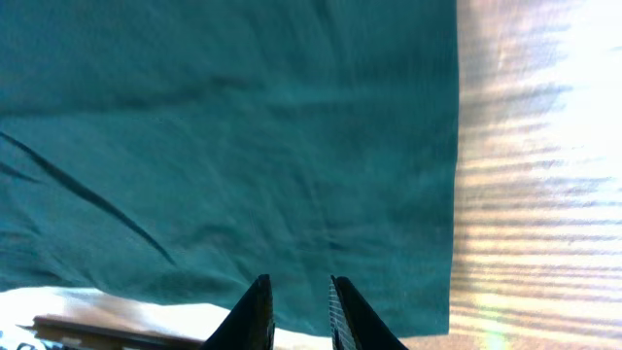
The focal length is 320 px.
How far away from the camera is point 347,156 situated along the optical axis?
0.106 metres

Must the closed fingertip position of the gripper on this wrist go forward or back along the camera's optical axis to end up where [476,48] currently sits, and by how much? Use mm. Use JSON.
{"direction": "back", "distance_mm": 22}

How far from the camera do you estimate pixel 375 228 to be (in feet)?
0.415

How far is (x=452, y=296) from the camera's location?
147 millimetres

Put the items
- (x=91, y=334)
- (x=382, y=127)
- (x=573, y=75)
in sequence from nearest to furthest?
(x=573, y=75) < (x=382, y=127) < (x=91, y=334)

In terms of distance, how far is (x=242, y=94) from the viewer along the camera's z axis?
0.100 meters

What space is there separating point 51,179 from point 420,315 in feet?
0.684

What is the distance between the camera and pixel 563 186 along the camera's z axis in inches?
3.60

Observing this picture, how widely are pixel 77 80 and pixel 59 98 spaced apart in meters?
0.017

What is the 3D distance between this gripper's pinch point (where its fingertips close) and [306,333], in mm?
143

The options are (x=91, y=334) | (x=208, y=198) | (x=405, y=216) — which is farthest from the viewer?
(x=91, y=334)

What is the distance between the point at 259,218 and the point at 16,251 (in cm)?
24.7

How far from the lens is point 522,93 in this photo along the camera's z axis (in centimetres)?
7.7

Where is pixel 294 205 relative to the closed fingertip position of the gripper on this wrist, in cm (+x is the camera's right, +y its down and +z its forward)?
(-0.5, -2.2, 3.7)

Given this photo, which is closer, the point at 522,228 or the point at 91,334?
the point at 522,228

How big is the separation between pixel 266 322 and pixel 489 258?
9.2 centimetres

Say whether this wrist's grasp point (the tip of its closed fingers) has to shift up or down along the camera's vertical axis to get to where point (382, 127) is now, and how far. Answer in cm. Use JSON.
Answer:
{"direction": "up", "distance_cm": 4.9}

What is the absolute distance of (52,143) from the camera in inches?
5.66

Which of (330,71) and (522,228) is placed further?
(522,228)

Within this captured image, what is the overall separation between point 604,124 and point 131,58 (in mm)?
134

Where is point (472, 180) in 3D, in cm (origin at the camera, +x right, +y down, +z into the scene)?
(5.2, 0.2, 9.8)

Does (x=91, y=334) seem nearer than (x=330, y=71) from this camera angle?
No

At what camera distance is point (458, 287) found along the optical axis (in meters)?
0.141

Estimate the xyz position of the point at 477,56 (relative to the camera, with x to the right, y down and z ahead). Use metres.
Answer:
(0.040, -0.028, 0.074)

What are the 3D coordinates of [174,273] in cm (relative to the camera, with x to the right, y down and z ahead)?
(-8.8, 6.6, 20.7)

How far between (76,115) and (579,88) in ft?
0.546

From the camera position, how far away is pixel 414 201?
0.111m
